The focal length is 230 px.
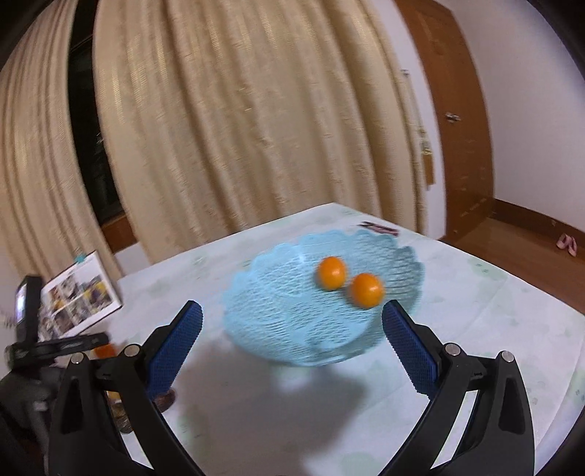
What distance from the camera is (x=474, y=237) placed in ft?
4.57

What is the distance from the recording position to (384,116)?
0.73m

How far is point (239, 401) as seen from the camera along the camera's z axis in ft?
0.55

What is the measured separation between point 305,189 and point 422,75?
41.86 inches

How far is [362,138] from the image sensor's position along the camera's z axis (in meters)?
0.75

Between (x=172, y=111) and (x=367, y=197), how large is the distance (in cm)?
79.4

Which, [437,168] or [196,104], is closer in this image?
[196,104]

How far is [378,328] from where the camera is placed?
198 millimetres

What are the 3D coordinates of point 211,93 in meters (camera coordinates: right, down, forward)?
(-0.272, -0.506, 0.622)

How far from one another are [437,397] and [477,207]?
6.935 ft

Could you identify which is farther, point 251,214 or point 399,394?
point 251,214

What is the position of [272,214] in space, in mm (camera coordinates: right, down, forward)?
(-59, -89, 774)

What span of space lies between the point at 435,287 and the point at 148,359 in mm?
283

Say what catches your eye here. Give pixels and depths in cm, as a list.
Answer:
- wooden door (460, 121): 108.8 cm

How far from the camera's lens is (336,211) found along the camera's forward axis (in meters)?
0.55

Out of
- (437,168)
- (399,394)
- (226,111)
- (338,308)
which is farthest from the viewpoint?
(437,168)

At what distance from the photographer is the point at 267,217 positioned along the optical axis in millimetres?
801

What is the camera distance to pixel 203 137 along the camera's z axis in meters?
0.57
